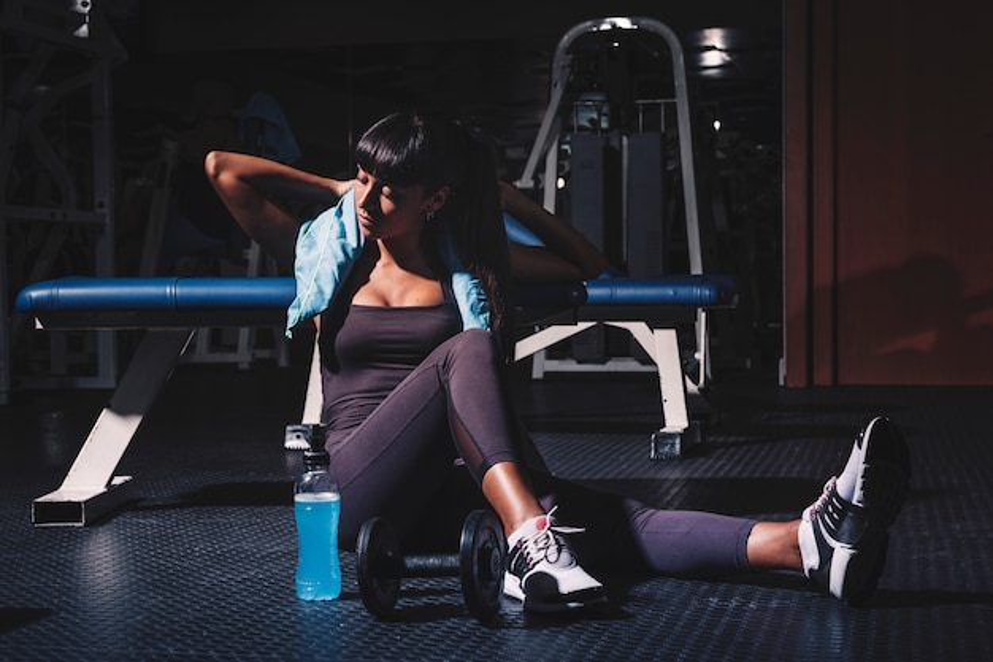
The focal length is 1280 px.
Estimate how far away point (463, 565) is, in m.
1.660
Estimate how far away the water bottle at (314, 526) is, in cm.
183.0
